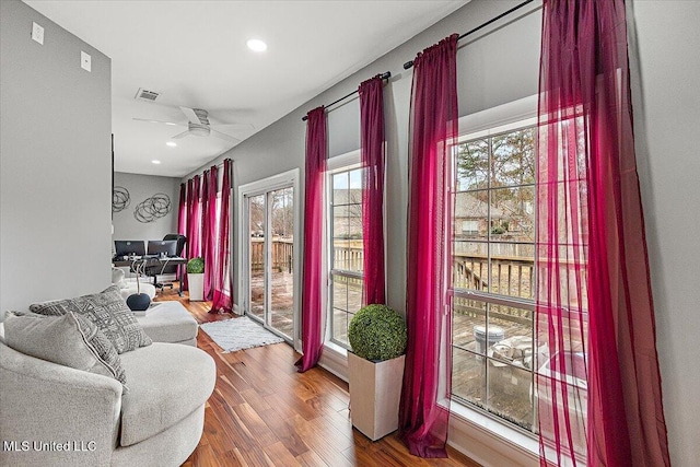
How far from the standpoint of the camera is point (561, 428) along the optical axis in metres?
1.55

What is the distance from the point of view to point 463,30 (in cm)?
213

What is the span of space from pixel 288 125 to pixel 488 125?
2.74 m

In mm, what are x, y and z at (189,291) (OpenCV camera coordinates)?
(-3114, 1127, 6559)

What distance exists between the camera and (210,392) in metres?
2.12

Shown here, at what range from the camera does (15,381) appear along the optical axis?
5.11 ft

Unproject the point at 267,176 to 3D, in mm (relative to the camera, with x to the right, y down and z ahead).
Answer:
(-1125, -775, 4598)

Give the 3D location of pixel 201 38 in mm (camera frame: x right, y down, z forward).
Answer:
(-1119, -1469, 2547)

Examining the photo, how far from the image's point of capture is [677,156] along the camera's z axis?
137cm

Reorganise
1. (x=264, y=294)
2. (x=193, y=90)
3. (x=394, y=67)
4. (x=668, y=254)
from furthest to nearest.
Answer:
(x=264, y=294), (x=193, y=90), (x=394, y=67), (x=668, y=254)

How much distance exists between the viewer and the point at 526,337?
6.50 feet

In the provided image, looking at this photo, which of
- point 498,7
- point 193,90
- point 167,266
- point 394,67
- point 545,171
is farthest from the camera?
point 167,266

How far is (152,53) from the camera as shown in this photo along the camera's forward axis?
2.76 m

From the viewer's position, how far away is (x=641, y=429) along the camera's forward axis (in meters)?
1.40

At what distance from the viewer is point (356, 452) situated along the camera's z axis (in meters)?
2.13

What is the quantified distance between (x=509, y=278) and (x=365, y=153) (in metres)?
1.42

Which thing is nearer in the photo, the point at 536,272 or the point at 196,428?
the point at 536,272

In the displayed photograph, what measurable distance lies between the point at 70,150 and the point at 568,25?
11.0ft

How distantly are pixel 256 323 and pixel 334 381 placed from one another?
2304 mm

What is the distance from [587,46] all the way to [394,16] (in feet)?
4.10

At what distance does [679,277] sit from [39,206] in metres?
3.66

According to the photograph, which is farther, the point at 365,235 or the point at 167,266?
the point at 167,266

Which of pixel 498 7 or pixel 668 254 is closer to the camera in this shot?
pixel 668 254
